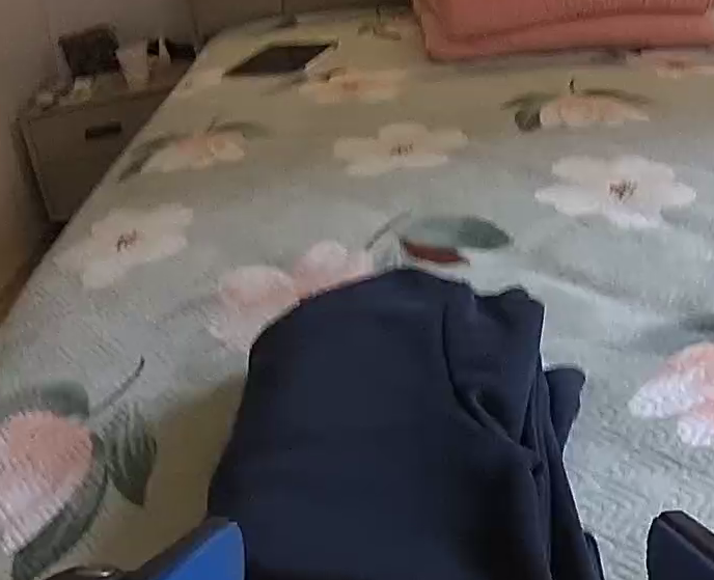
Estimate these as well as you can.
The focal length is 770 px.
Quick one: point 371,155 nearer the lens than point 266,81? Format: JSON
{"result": true}
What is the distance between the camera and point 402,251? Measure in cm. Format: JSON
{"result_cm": 86.7}
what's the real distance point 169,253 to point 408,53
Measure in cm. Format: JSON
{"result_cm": 85.3}
